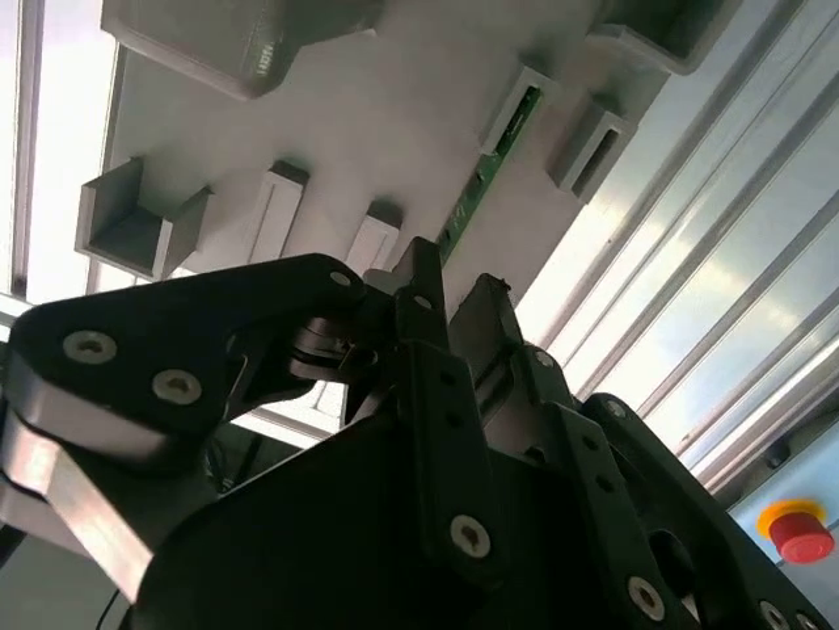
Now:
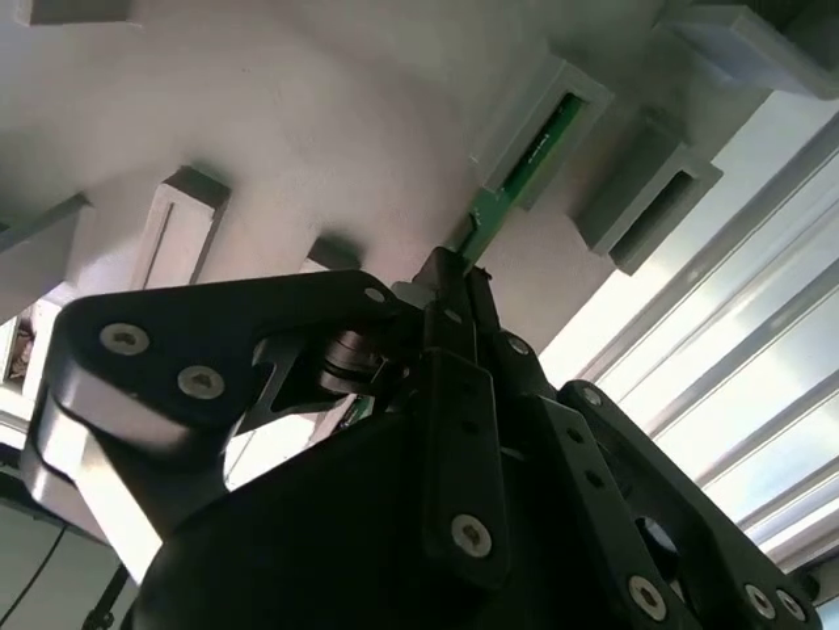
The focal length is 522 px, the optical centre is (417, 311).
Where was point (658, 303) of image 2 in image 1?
[620, 231]
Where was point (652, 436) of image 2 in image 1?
[631, 339]
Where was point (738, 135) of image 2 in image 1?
[657, 103]
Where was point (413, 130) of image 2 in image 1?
[432, 121]
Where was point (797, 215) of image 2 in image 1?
[709, 156]
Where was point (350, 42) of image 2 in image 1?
[387, 67]
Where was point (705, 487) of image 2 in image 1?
[680, 380]
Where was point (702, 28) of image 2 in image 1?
[608, 38]
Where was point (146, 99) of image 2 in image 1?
[253, 116]
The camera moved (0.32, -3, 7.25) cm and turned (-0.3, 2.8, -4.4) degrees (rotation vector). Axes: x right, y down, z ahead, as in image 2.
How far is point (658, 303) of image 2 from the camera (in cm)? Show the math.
In image 1: (620, 231)
Lens distortion: small
Without the rotation = (620, 231) rotated by (0.3, -2.8, 4.4) degrees = (597, 244)
Shift in x = 597 - 658 = -61 px
Pixels from centre = 597 - 417 = 180 px
Depth = (focal length * move right - pixels from centre * move ahead) / shift = (522 * 0.32 - 180 * 7.25) / (-61) = (167.04 - 1305) / (-61) = -1137.96 / (-61) = 18.7 cm
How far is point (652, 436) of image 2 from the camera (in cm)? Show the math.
In image 1: (631, 339)
Lens distortion: small
Without the rotation = (631, 339) rotated by (0.3, -2.8, 4.4) degrees = (599, 351)
Shift in y = 351 - 436 = -85 px
Pixels from centre = 351 - 311 = 40 px
Depth = (focal length * move down - pixels from centre * move ahead) / shift = (522 * (-3) - 40 * 7.25) / (-85) = (-1566 - 290) / (-85) = -1856 / (-85) = 21.8 cm
